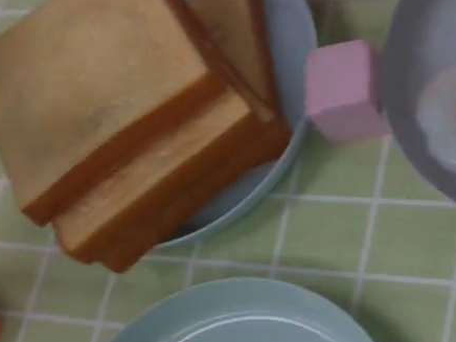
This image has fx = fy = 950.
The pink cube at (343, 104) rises 4 centimetres from the work surface.
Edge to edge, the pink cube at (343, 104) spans 4 centimetres.
